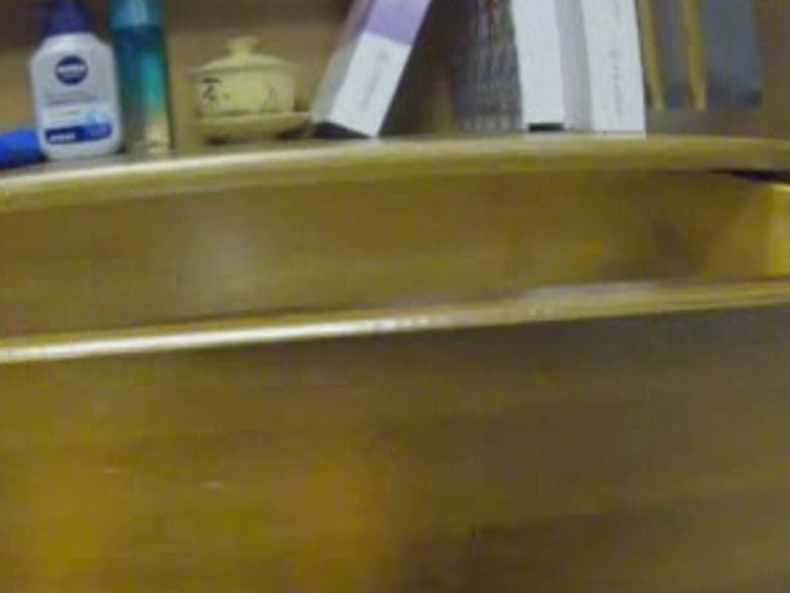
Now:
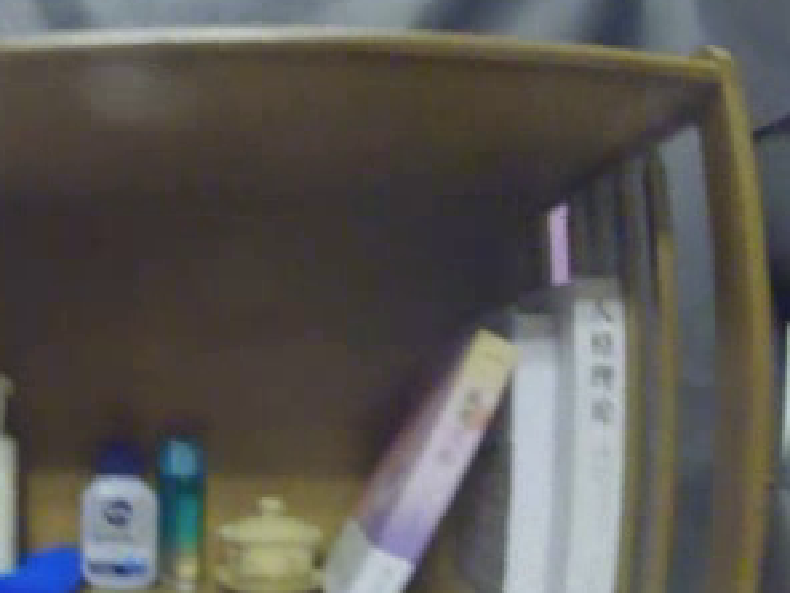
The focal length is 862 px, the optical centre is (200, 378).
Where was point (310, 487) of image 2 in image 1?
[285, 30]
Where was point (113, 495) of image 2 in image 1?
[64, 52]
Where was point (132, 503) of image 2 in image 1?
[86, 58]
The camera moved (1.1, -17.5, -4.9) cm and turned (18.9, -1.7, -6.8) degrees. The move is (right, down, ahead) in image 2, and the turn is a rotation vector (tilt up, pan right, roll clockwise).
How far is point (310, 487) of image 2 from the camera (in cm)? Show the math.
Match in image 1: (285, 30)
Lens distortion: too large to triangulate
Depth ≈ 71.9 cm
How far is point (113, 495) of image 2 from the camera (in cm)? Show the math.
Match in image 1: (64, 52)
Lens distortion: too large to triangulate
Depth ≈ 67.6 cm
